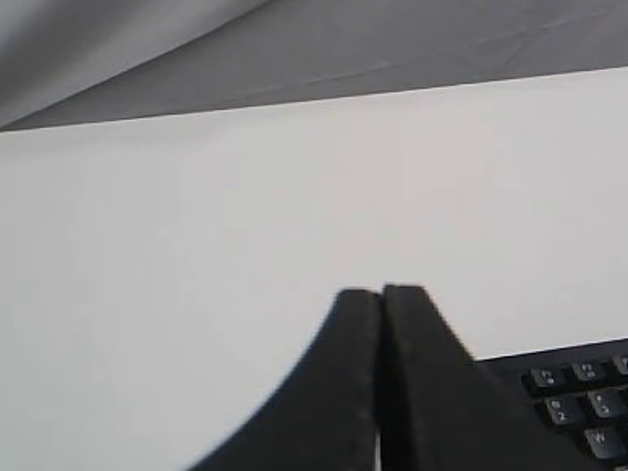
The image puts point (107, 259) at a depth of 490 mm.
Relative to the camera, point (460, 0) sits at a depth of 987 mm.
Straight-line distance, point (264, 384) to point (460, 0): 731 mm.
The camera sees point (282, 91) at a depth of 1031 mm.
